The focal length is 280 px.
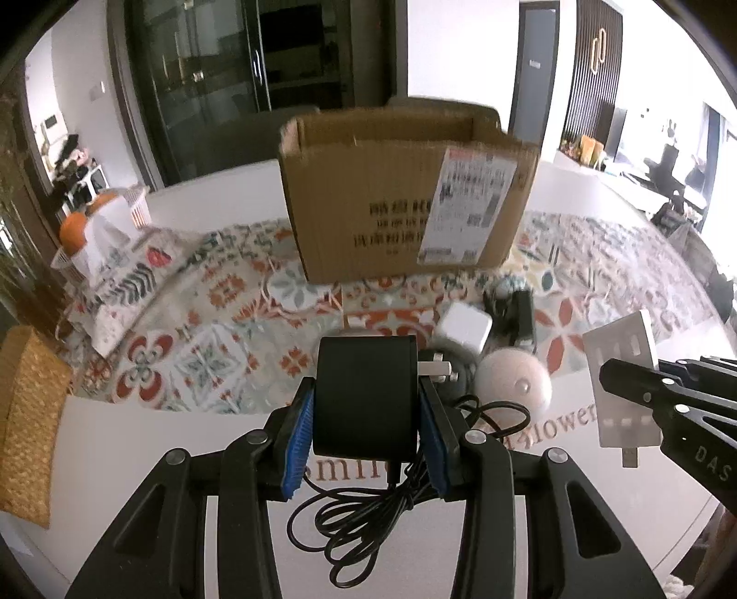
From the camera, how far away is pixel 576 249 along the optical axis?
0.35 m

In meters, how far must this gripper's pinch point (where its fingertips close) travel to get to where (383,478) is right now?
0.10

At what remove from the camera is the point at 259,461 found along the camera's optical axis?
7.0 centimetres

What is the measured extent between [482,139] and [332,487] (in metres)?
0.40

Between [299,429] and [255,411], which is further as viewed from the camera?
[255,411]

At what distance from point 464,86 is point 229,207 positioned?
1.39 metres

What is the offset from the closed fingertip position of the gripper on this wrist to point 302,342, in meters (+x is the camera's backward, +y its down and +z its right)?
(-0.133, -0.007, -0.059)

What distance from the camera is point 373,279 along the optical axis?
309 mm

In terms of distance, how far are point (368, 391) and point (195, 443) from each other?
19.4cm

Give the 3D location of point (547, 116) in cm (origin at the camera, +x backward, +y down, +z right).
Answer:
(-190.2, -200.0, 185.6)

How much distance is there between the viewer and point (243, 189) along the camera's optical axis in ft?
1.62

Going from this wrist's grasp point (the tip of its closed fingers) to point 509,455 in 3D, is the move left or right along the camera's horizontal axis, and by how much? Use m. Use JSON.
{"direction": "right", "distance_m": 0.042}

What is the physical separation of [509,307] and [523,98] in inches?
156.23

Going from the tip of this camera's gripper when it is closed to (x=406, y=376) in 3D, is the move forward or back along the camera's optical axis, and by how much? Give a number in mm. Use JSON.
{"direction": "back", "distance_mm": 21}

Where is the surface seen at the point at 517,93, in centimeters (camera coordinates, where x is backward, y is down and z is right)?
(-244.3, -285.4, 197.0)

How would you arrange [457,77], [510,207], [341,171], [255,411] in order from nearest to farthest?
[341,171] → [255,411] → [510,207] → [457,77]

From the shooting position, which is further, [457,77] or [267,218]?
[457,77]

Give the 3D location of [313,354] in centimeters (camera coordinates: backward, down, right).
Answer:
(-25.5, 3.7, -4.7)

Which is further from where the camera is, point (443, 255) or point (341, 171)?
point (443, 255)

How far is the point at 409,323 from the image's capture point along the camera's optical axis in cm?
27.3

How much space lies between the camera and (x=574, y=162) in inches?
68.67

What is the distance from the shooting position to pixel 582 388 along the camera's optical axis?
0.21 meters

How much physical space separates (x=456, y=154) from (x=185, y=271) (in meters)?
0.37

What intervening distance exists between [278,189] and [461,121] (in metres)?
0.34

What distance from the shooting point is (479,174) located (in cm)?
21.3

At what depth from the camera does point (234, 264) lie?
343mm

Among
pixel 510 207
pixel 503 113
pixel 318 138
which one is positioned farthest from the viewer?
pixel 503 113
